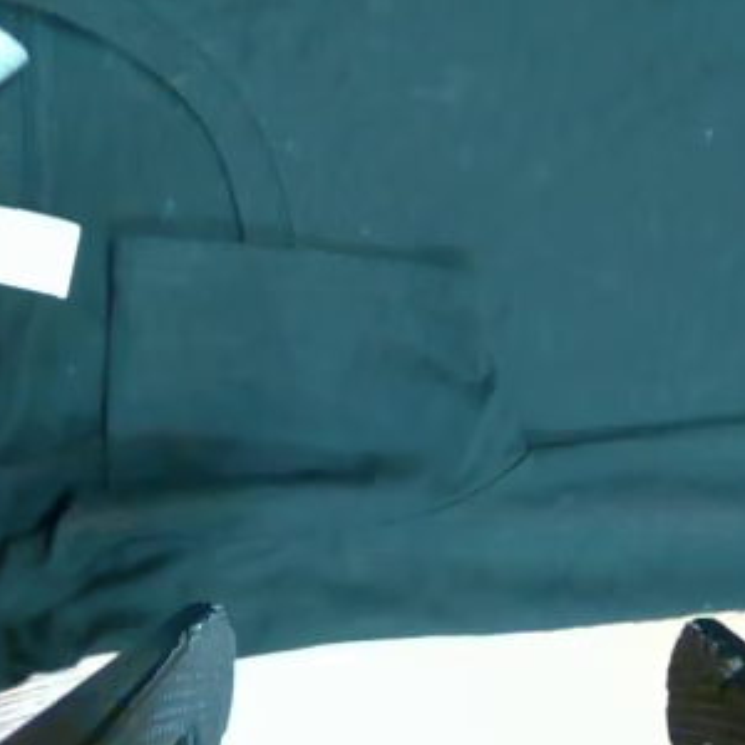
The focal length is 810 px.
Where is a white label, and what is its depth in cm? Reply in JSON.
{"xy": [21, 244], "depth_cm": 29.4}
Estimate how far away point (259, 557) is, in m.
0.327
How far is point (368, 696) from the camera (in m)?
0.357
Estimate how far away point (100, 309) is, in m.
0.302
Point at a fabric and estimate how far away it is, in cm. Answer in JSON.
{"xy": [607, 212], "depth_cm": 37.9}
